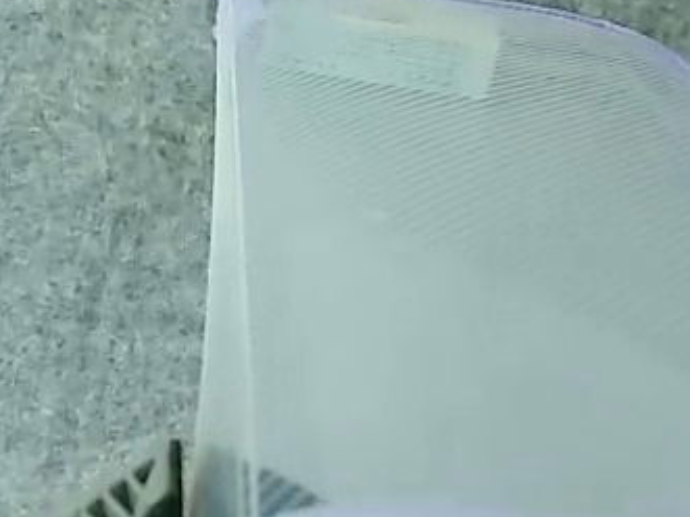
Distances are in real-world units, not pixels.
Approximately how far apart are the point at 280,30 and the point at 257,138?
32 millimetres

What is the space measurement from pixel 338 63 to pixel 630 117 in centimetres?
7.9

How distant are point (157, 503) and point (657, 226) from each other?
0.172 meters

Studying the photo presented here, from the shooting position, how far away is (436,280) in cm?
22.0

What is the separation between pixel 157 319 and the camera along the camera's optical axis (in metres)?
0.259

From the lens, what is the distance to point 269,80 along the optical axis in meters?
0.250

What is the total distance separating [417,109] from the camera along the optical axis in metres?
0.252

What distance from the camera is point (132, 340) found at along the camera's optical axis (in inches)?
10.14

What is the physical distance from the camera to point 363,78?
25.4cm

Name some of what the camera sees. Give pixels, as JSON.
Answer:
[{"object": "pouch", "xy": [493, 299]}]

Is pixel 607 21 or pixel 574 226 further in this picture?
pixel 607 21

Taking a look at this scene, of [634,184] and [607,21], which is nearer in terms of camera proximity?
[634,184]

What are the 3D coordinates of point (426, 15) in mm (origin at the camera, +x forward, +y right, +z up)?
(261, 21, 65)

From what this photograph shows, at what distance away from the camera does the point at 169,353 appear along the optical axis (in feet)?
0.849

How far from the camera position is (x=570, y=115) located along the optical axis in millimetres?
259

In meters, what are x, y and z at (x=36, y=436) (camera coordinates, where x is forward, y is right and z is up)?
(0.253, -0.086, -0.049)

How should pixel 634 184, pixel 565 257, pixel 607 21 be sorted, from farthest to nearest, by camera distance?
pixel 607 21 > pixel 634 184 > pixel 565 257

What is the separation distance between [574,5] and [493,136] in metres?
0.051
